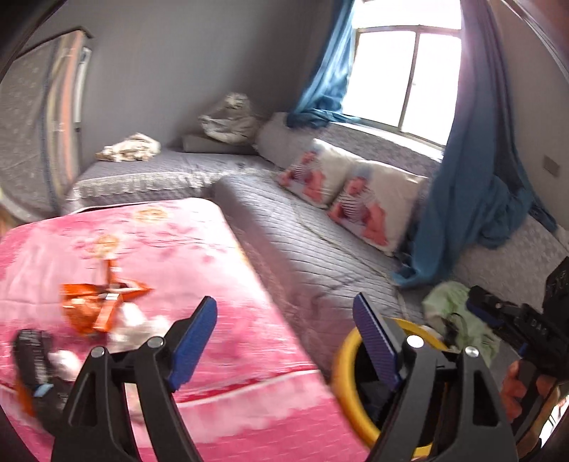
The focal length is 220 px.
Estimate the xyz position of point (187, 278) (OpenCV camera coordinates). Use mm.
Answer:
(-150, 56, 311)

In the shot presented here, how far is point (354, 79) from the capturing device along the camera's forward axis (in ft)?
5.177

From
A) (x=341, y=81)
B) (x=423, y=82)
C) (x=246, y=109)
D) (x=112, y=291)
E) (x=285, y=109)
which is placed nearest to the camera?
(x=112, y=291)

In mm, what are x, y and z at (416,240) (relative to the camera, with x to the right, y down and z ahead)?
(525, -4, 763)

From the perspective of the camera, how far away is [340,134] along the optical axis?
4.326ft

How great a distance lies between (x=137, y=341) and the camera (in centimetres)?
17.7

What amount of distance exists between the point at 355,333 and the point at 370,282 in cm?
36.6

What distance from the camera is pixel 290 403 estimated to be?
18.4 cm

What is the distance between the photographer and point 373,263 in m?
0.756

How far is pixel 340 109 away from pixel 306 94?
1.082 feet

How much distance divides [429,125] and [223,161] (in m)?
1.582

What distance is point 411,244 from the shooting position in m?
0.853

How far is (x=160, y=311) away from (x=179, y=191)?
3.594 feet

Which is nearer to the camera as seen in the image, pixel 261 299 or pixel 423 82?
pixel 261 299

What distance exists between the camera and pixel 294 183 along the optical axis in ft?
3.952

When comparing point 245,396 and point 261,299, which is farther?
point 261,299

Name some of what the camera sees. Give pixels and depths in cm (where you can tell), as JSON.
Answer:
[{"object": "blue curtain", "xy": [473, 199]}, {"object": "orange wrapper", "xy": [96, 306]}, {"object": "plush tiger", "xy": [231, 117], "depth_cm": 175.6}, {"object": "yellow-rimmed black bin", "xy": [341, 373], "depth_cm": 24.4}, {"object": "grey quilted L-shaped sofa", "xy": [302, 242], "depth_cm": 75.2}, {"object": "pink floral blanket", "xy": [149, 256], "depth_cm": 33.1}]

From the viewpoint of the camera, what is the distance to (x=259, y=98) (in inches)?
77.90
